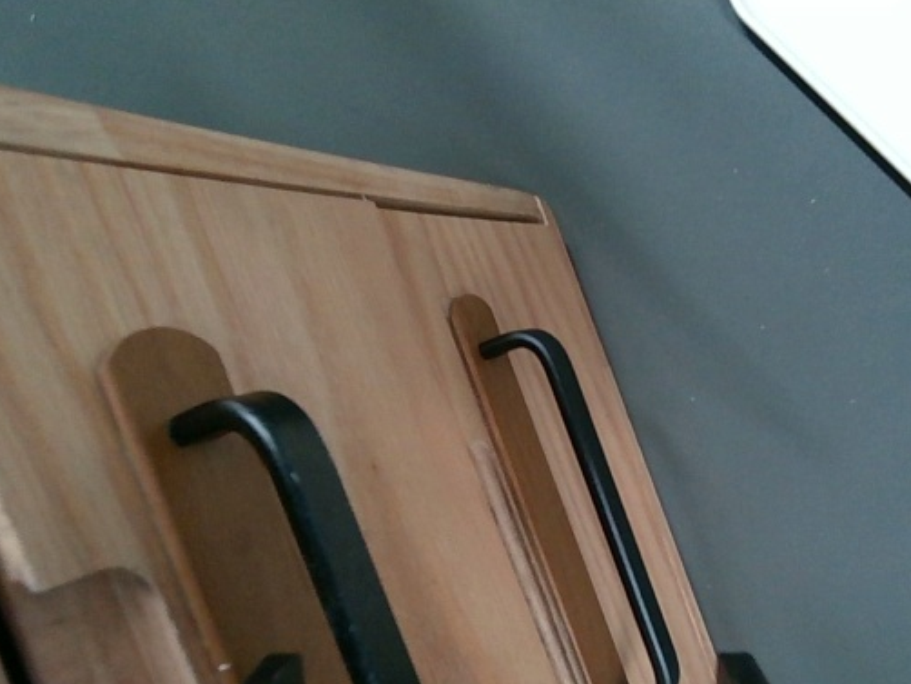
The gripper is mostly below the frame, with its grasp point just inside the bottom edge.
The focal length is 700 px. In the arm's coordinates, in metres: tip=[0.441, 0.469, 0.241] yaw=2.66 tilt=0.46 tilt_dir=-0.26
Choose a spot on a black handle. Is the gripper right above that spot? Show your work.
Black handle: pixel (274, 425)
Going straight down, the gripper lands at: (733, 425)
Offset right in the image ~ -0.035 m
Offset up in the image ~ 0.057 m
Image right, in the arm's axes = (cos(yaw), sin(yaw)) = (cos(2.66), sin(2.66)) = (-0.886, 0.463)
Image up, in the arm's axes = (-sin(yaw), cos(yaw)) = (-0.463, -0.886)
Move = offset right * image right + offset up * image up = -0.035 * (-0.886, 0.463) + 0.057 * (-0.463, -0.886) = (0.005, -0.067) m
New position = tip + move = (0.441, 0.469) + (0.005, -0.067) = (0.446, 0.402) m
Distance to move = sqrt(0.005**2 + (-0.067)**2) = 0.067 m
Lined up (within 0.02 m)? 0.067 >= 0.02, so no
